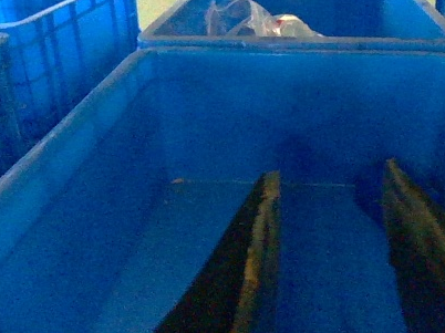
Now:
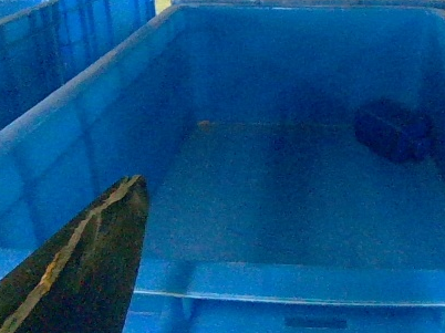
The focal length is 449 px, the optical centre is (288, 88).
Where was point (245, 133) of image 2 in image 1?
[225, 196]
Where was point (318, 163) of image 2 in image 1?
[309, 243]
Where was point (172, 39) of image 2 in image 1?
[133, 97]
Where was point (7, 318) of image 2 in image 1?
out of view
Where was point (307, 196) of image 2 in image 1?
[293, 295]
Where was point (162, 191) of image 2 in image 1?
[119, 288]
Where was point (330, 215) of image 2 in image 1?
[321, 327]
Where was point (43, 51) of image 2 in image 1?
out of view
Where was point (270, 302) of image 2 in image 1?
out of view
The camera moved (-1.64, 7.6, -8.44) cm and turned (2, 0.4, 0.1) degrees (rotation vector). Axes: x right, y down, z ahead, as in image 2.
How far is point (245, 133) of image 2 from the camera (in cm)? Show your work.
In image 1: (225, 196)
Lens distortion: small
Without the rotation = (225, 196) rotated by (-2, -0.4, -0.1) degrees = (221, 213)
Disparity in y = 213 - 133 = 80 px
Pixels from centre = 213 - 88 = 125 px
Depth = (focal length · move down - pixels from centre · move ahead) / disparity = (449 · 7.6 - 125 · (-8.44)) / 80 = (3412.4 - (-1055)) / 80 = 4467.4 / 80 = 55.8 cm
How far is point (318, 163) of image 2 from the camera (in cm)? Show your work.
In image 1: (309, 243)
Lens distortion: small
Without the rotation = (309, 243) rotated by (-2, -0.4, -0.1) degrees = (306, 261)
Disparity in y = 261 - 163 = 98 px
Pixels from centre = 261 - 88 = 173 px
Depth = (focal length · move down - pixels from centre · move ahead) / disparity = (449 · 7.6 - 173 · (-8.44)) / 98 = (3412.4 - (-1460.12)) / 98 = 4872.52 / 98 = 49.7 cm
